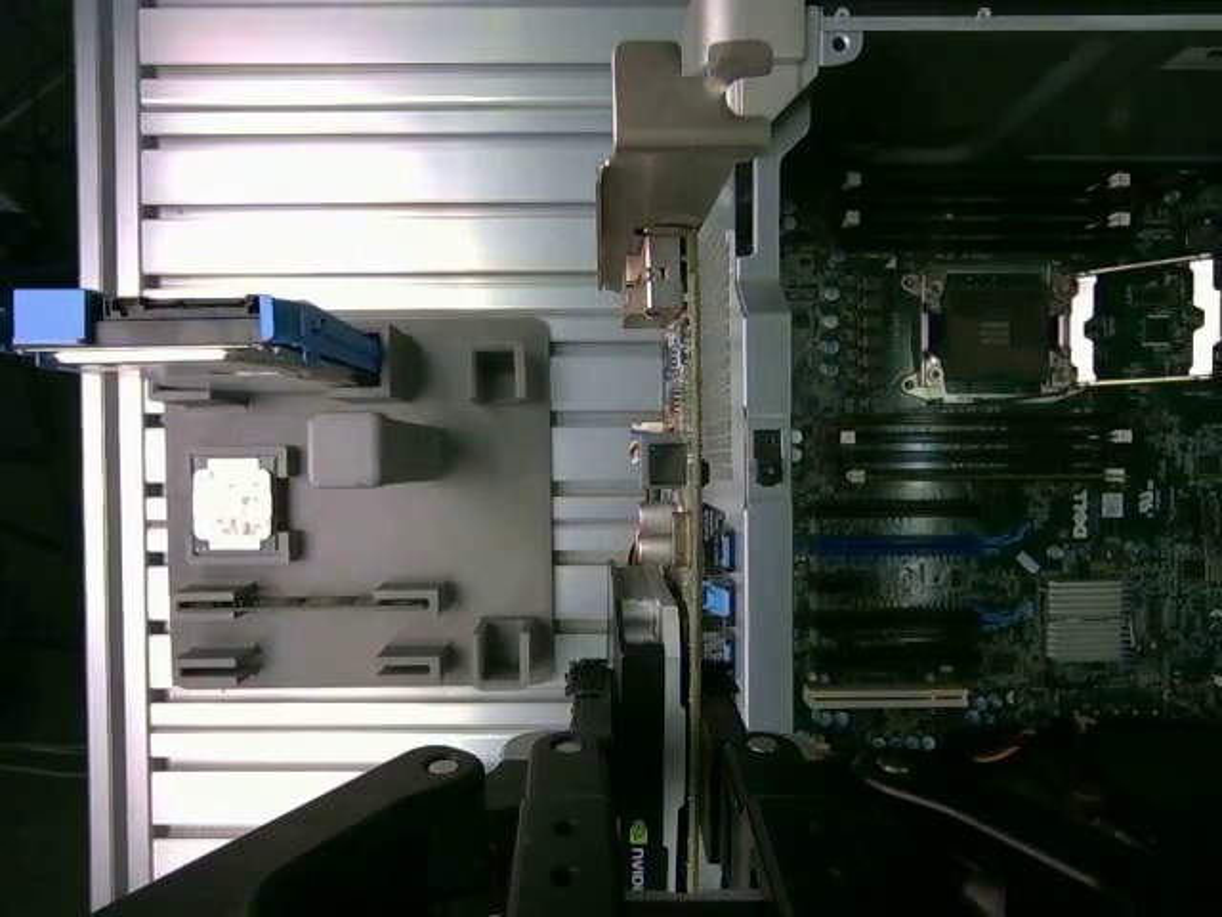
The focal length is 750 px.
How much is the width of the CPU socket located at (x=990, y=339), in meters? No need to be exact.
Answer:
0.08 meters
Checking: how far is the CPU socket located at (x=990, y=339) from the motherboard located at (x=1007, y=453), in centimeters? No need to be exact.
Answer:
My estimate is 6 centimeters.
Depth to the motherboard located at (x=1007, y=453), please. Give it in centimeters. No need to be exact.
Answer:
Roughly 41 centimeters from the viewpoint.
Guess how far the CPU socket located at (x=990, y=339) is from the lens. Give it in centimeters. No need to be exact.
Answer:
Somewhere near 41 centimeters.
